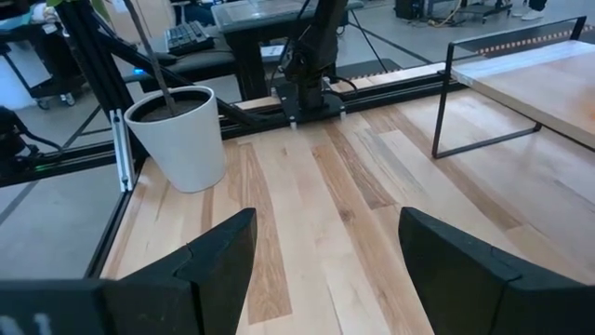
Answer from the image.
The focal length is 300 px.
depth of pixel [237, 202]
468 mm.
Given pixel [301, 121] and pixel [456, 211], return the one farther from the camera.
Pixel [301, 121].
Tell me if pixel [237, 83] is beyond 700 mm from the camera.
Yep.
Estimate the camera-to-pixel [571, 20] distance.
418 mm.
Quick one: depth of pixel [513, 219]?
371 mm.
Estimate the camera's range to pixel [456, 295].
72 mm.
